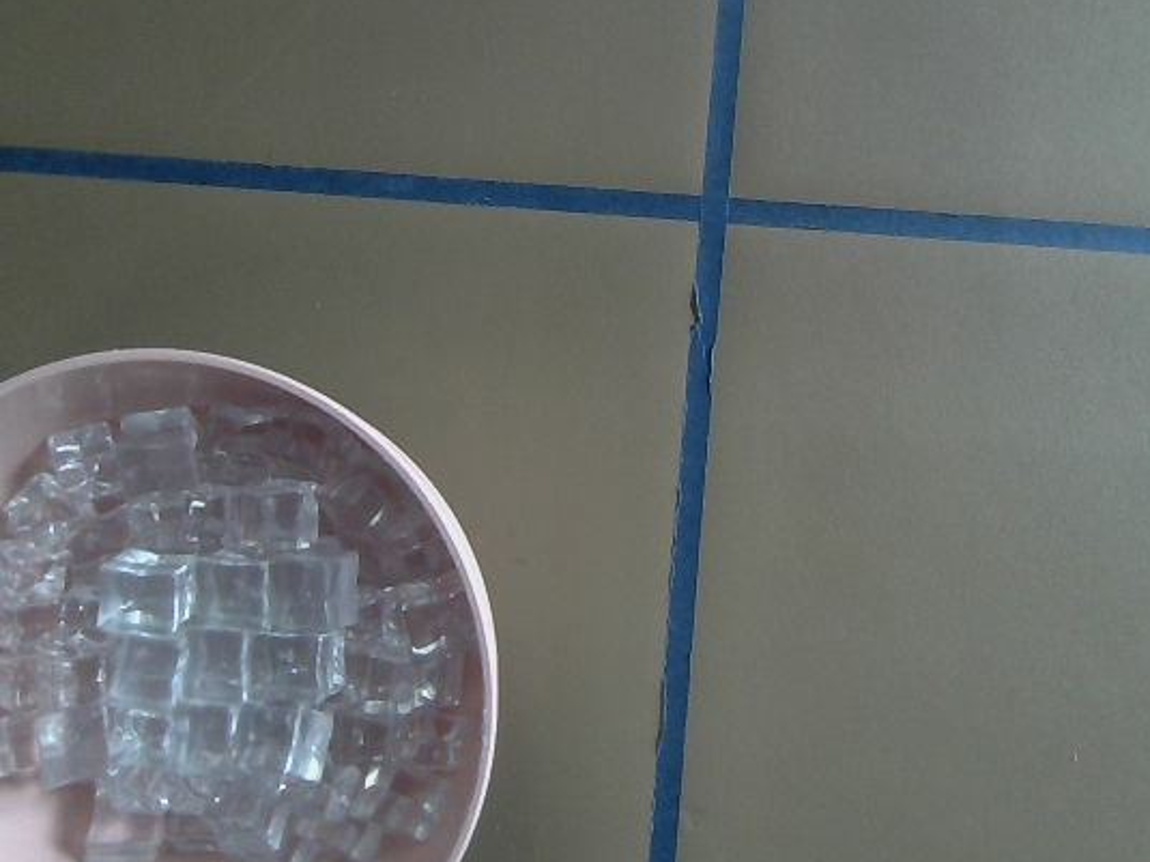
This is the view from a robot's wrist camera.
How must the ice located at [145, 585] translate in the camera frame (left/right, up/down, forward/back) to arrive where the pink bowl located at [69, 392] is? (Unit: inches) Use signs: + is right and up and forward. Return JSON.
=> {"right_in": -0.5, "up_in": 2.5, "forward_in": -0.7}
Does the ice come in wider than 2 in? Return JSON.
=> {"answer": false}
